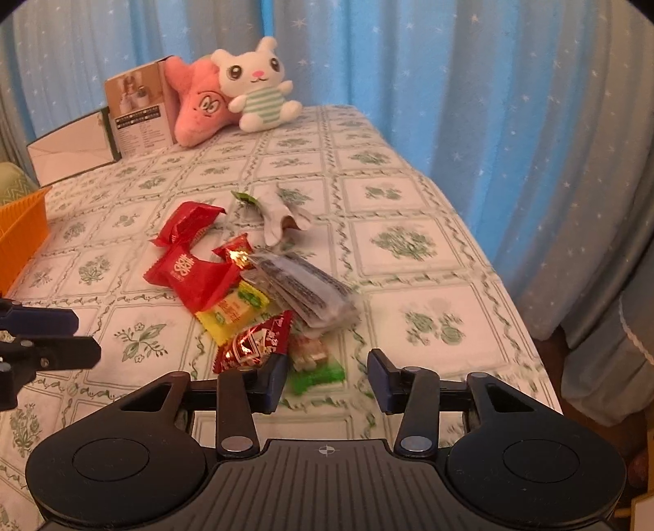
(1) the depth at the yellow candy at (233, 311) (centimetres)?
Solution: 19.4 cm, roughly.
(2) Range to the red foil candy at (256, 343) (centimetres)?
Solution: Around 16.2 cm.
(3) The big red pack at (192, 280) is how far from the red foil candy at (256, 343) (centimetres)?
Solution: About 7.7 cm.
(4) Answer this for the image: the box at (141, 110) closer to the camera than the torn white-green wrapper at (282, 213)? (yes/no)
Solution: No.
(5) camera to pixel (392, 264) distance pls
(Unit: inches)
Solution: Close to 9.2 in.
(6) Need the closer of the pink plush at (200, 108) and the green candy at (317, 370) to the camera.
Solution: I'd say the green candy.
